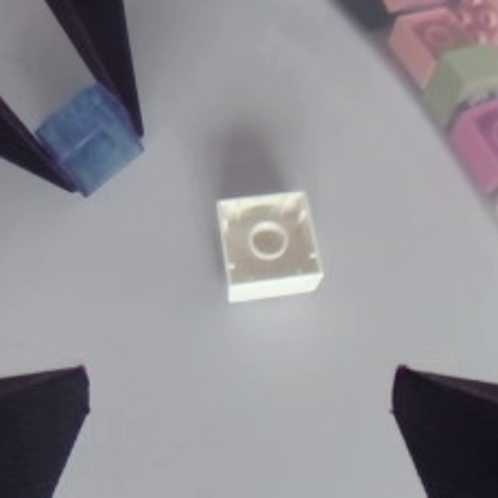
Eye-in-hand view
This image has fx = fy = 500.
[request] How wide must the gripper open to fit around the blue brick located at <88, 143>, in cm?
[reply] 3.1 cm
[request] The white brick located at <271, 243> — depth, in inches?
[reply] 6.6 in
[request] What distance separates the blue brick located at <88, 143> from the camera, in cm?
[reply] 17.1 cm
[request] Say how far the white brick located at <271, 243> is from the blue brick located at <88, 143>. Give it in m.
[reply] 0.076 m
